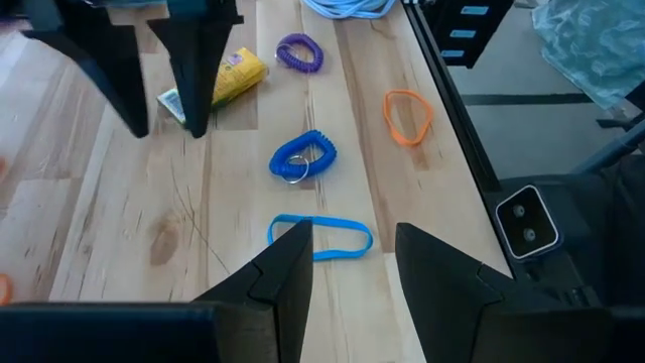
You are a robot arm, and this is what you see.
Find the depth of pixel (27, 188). about 23.9 cm
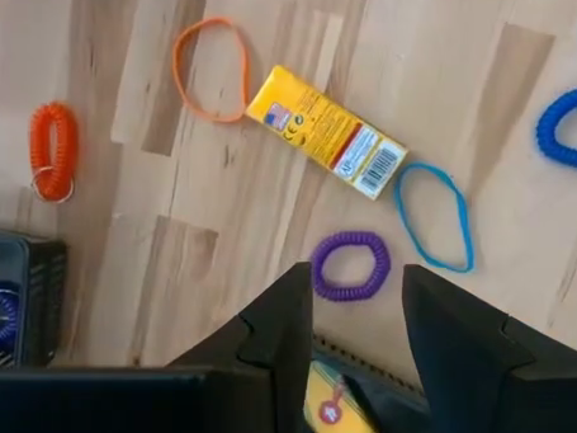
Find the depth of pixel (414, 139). about 25.2 cm
